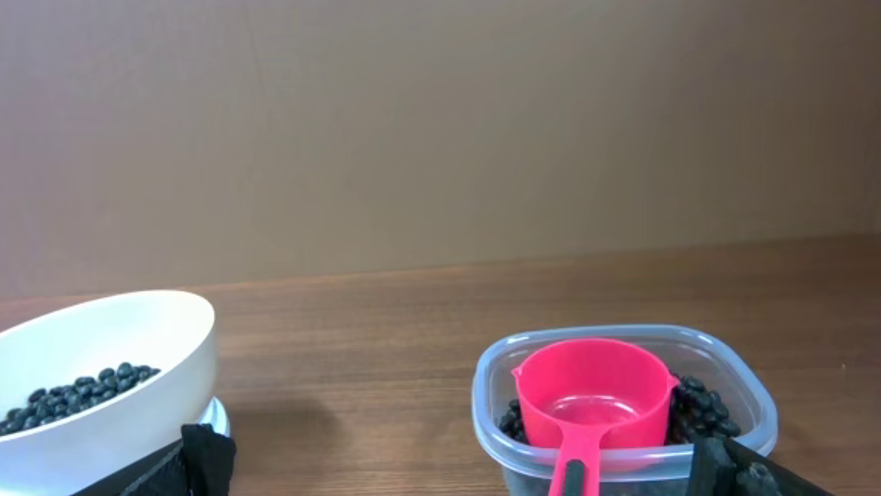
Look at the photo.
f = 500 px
How far is the white bowl seen at (80, 384) from where the fingertips are?
39.4cm
